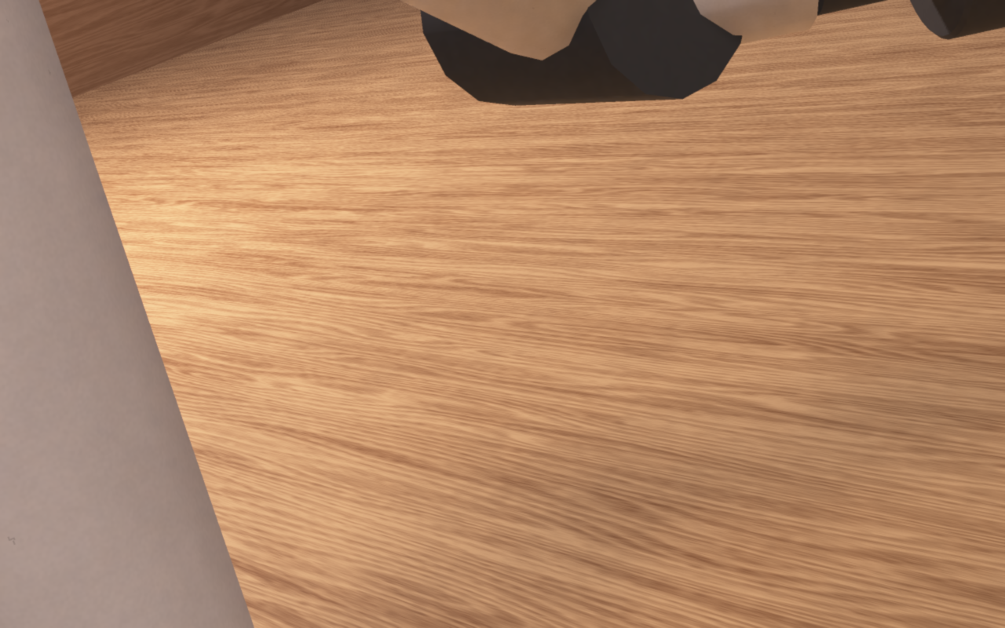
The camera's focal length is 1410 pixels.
(1) From the camera, how far is pixel x=51, y=299?
Options: 88.2 cm | 18.8 cm | 40.7 cm | 191.0 cm
Solution: 18.8 cm
(2) How far from the camera would you say pixel x=588, y=111 is?
Options: 156.5 cm | 74.9 cm
Solution: 156.5 cm
(3) Is pixel x=655, y=543 further away from the camera than pixel x=181, y=432?
Options: No | Yes
Solution: Yes
